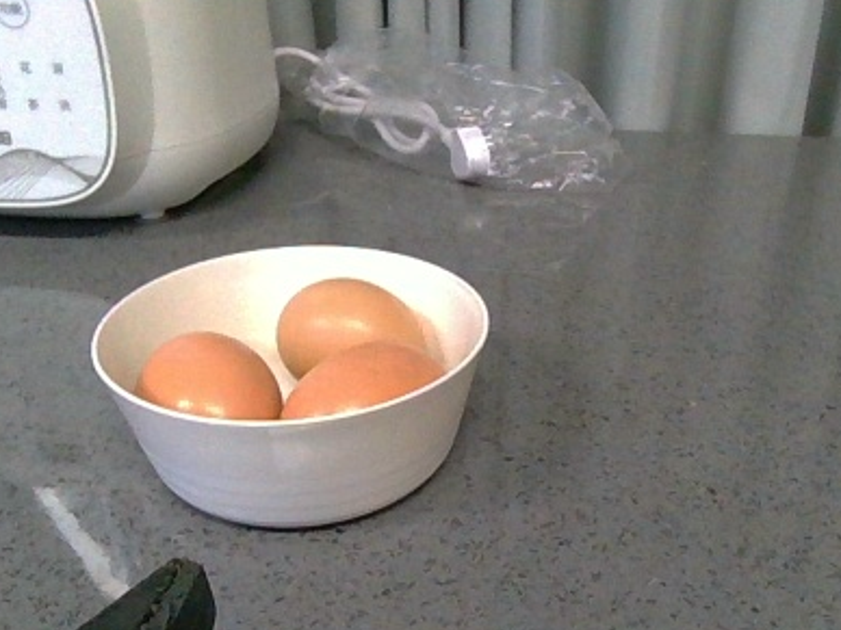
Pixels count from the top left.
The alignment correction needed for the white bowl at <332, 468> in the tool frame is 4.7 centimetres to the left and 6.4 centimetres down.
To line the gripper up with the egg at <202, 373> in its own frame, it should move 8.7 centimetres to the left and 5.0 centimetres down.
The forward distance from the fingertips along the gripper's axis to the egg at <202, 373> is 14.2 centimetres.
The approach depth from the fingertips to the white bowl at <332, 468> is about 11.5 centimetres.
